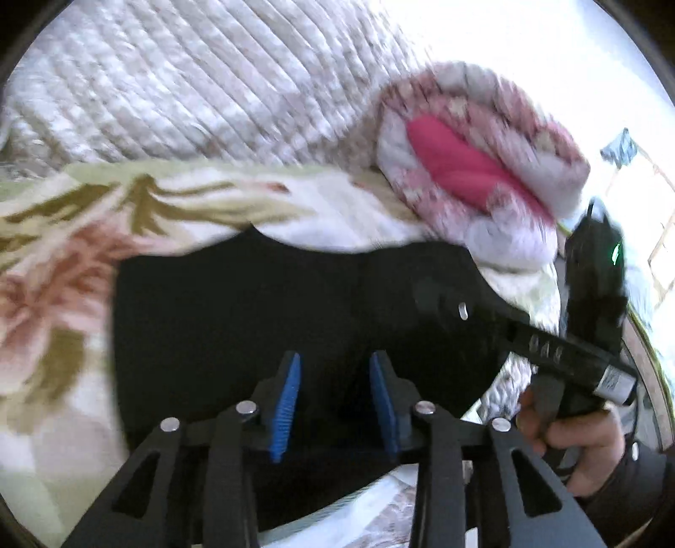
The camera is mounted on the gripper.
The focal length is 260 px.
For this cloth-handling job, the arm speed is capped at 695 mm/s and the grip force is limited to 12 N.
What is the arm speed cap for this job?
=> 695 mm/s
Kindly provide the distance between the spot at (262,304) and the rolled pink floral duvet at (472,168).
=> 0.44 m.
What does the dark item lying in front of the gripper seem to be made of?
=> Soft black fabric
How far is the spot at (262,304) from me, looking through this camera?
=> 0.19 m.
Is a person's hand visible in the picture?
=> Yes, a hand is visible on the right side, holding a black device.
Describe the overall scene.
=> A black piece of cloth lies on a floral-patterned cover, with a quilted pale surface behind it and a rolled pink floral bundle to the right. Two dark gripper fingers with blue pads reach in from the bottom. On the right, a hand holds a black handheld device or second gripper.
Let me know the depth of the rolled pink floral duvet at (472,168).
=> 0.40 m.
